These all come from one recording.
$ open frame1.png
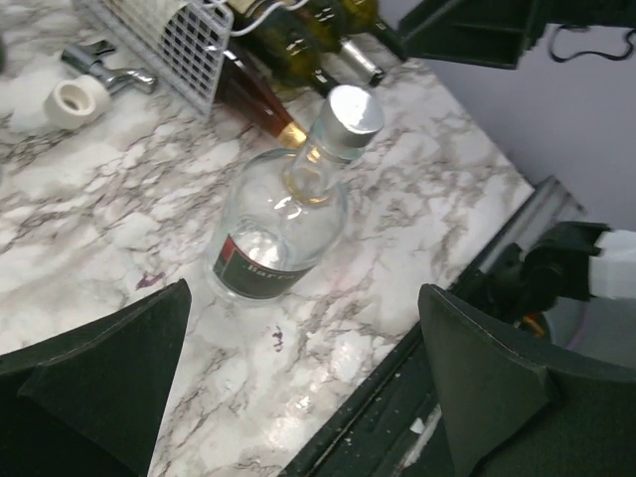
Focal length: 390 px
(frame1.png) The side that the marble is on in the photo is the left.
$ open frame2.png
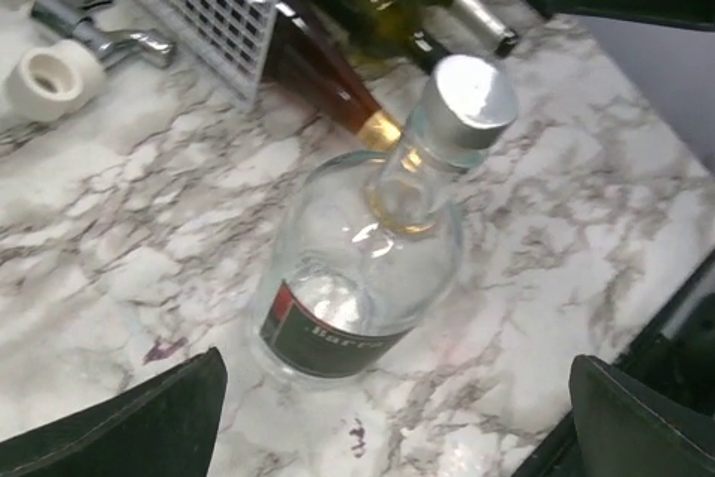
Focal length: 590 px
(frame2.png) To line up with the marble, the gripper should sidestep left.
